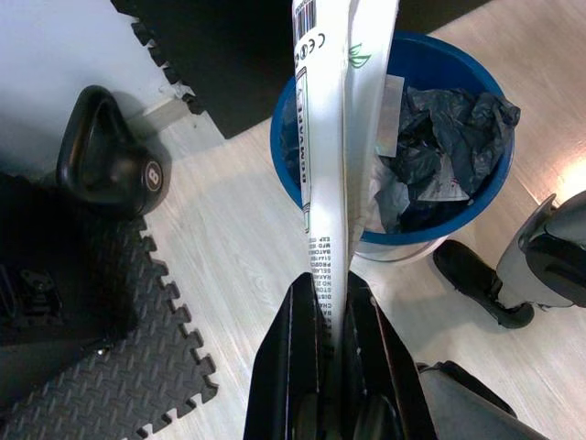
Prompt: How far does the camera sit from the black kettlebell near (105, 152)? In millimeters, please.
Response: around 673 millimeters

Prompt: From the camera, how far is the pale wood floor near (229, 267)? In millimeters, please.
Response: around 745 millimeters

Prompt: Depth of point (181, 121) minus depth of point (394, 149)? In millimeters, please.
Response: around 332 millimeters

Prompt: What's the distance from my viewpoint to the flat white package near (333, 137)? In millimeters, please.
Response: around 80 millimeters

